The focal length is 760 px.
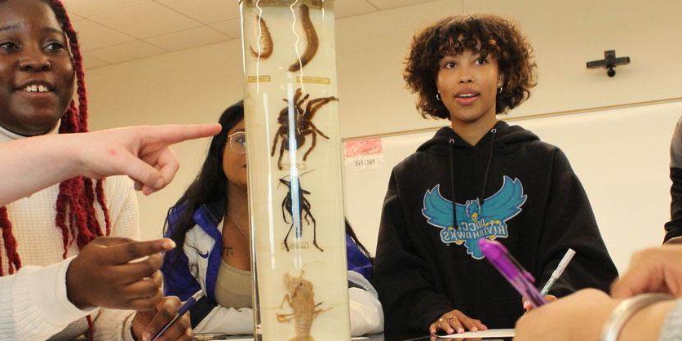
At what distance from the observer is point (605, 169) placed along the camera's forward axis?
176 inches

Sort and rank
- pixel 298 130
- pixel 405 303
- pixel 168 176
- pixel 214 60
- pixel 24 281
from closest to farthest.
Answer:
pixel 298 130 < pixel 168 176 < pixel 24 281 < pixel 405 303 < pixel 214 60

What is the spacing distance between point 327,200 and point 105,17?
4676 mm

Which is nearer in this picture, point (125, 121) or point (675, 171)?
point (675, 171)

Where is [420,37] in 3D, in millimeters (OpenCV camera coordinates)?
(221, -370, 2113)

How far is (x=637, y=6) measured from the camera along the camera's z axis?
4474 mm

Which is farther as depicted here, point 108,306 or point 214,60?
point 214,60

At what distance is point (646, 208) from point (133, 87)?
3.89 m

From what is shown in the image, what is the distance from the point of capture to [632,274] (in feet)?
1.65

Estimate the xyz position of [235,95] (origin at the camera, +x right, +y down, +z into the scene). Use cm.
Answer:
(-79, -57, 568)

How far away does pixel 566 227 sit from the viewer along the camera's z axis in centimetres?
161

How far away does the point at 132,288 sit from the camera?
92cm

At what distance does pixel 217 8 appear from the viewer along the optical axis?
16.1 feet

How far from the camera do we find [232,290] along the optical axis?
71.7 inches

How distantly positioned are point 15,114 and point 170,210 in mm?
631

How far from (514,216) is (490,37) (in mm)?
520

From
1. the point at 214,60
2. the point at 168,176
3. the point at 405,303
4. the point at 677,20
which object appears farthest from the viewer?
the point at 214,60

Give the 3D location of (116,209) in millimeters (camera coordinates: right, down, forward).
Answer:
(-468, 81, 1573)

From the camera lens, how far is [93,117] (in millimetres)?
6230

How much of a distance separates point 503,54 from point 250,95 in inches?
58.3

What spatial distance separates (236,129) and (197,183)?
17 cm

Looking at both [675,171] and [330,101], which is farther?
[675,171]

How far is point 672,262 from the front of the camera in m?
0.51
